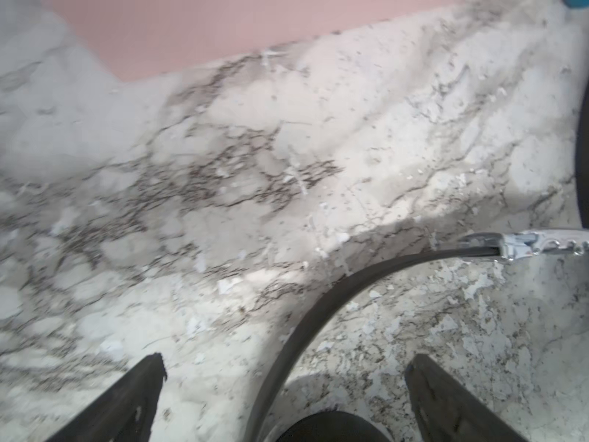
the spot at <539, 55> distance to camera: 0.23 m
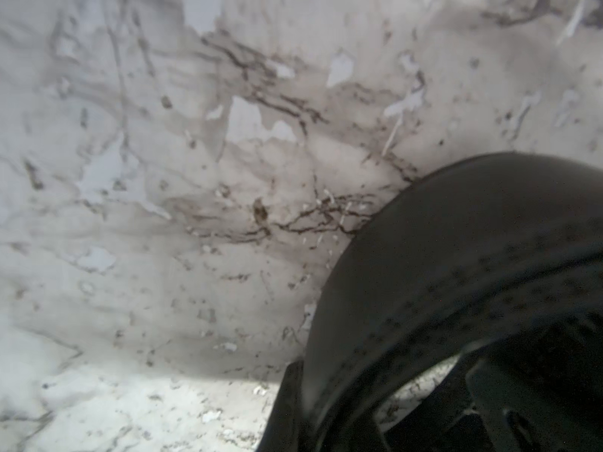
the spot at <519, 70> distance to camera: 0.07 m
